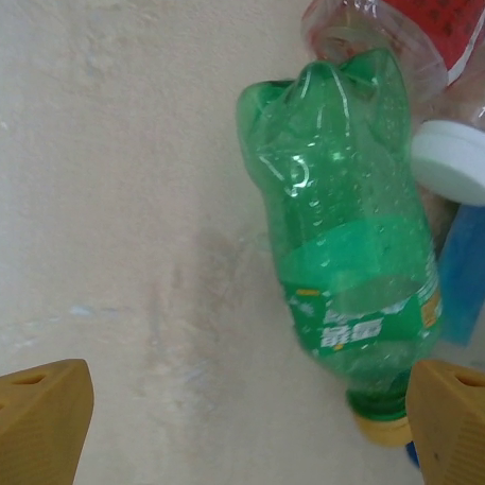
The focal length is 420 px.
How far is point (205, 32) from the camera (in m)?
0.18
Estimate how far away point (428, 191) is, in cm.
20.6
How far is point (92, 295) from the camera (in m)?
0.18
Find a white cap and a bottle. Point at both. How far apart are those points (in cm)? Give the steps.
White cap: at (463, 163), depth ≈ 15.3 cm
Bottle: at (324, 134), depth ≈ 13.8 cm
Difference in the image plane ≈ 5.5 cm
Depth difference = 15.3 - 13.8 = 1.5 cm
Total distance = √(difference in the image plane² + depth difference²) = √(5.5² + 1.5²) = 5.7 cm
